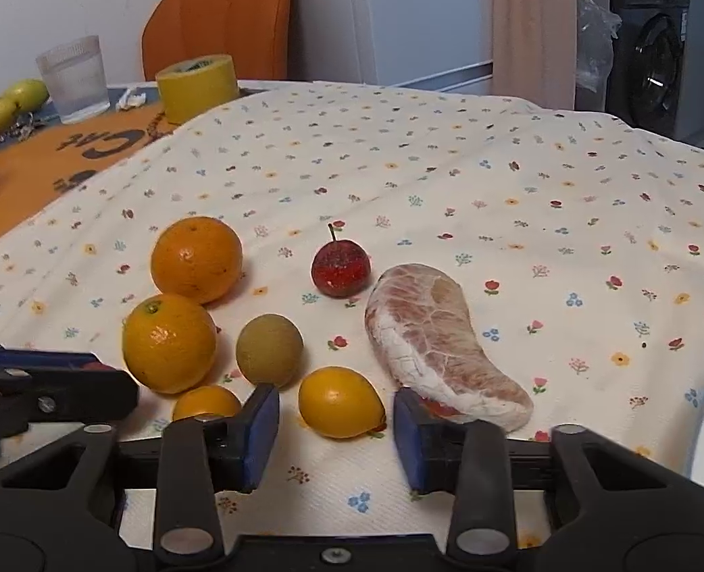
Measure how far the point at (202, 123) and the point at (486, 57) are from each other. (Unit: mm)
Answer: It's about 869 millimetres.
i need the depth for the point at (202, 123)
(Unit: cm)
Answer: It's roughly 38.0 centimetres from the lens.
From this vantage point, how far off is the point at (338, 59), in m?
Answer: Somewhere near 0.949 metres.
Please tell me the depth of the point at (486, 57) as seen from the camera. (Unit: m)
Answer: The depth is 1.031 metres.
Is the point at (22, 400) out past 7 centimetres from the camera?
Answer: Yep
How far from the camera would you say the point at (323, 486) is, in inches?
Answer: The point at (323, 486) sits about 6.1 inches away.
